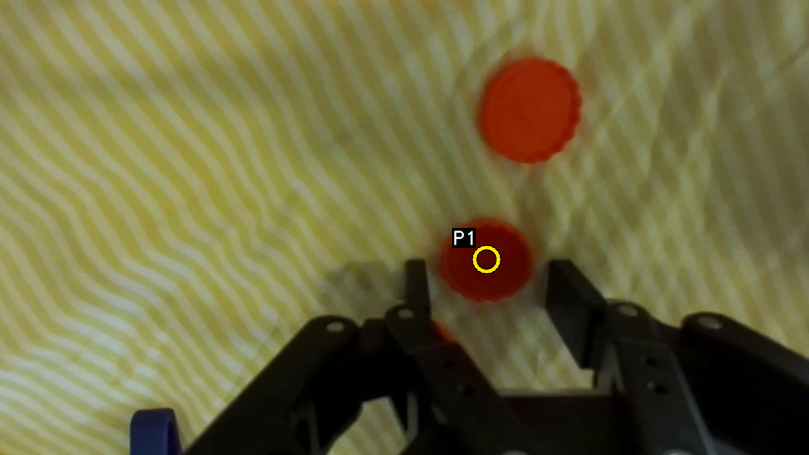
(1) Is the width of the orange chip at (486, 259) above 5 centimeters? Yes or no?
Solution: no
